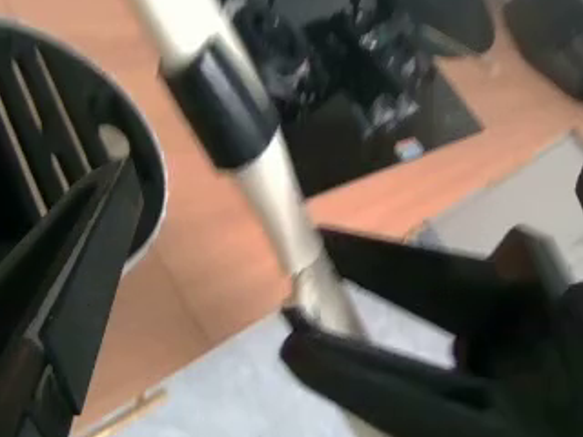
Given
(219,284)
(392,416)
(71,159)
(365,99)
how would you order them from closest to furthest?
(392,416)
(71,159)
(219,284)
(365,99)

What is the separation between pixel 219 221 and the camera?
2.016ft

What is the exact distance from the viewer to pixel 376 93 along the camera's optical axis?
0.836 m

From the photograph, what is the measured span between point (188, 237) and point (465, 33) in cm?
71.8

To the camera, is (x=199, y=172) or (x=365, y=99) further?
(x=365, y=99)

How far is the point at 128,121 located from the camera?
0.305 meters

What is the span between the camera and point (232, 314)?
0.563 m

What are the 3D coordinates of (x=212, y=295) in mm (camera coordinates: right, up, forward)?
(-72, -71, 554)

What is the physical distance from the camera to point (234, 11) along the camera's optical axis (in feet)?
2.297

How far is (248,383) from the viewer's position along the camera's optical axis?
156.0 cm

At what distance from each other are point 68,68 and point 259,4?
486mm

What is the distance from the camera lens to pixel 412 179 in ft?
2.798

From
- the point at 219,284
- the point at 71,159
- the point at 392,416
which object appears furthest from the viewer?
the point at 219,284

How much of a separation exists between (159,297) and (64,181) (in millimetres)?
265

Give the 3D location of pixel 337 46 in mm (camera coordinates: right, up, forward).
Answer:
(68, 248, 847)

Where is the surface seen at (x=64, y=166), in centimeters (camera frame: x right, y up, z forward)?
(-10.0, 2.3, 26.6)

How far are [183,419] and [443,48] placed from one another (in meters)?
0.989

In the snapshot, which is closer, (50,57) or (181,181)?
(50,57)

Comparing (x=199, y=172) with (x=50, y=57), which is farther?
(x=199, y=172)

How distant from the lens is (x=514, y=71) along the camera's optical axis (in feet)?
4.820

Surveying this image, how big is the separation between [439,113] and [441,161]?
0.129 metres

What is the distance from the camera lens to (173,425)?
1361mm

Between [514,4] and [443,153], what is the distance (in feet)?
3.068
